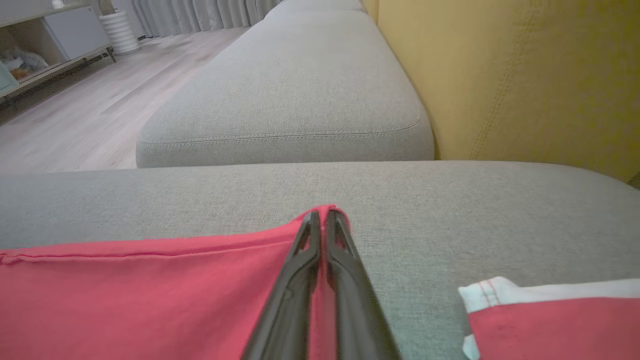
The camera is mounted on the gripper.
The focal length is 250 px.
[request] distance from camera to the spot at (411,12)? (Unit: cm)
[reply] Maybe 58.8 cm.
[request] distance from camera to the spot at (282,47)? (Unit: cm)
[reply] Maybe 65.5 cm.
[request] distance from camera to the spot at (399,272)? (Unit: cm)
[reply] Maybe 16.5 cm.
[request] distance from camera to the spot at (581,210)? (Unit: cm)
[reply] Maybe 20.6 cm.
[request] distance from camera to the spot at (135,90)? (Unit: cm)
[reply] Maybe 163.6 cm.
